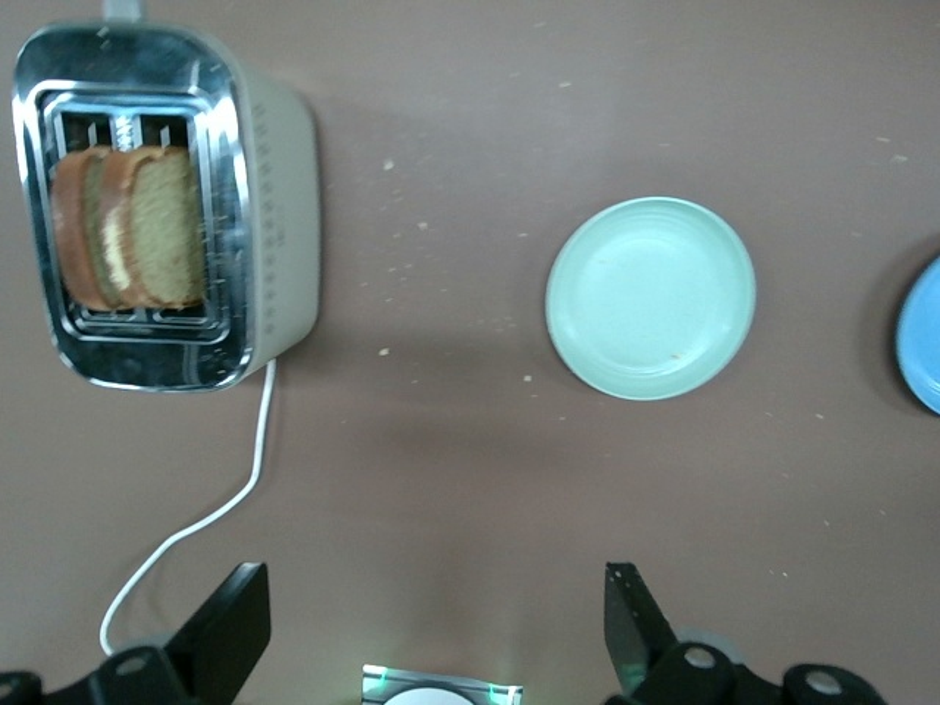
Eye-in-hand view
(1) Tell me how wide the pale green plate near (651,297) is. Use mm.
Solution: 203
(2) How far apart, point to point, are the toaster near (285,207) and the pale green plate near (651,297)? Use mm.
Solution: 350
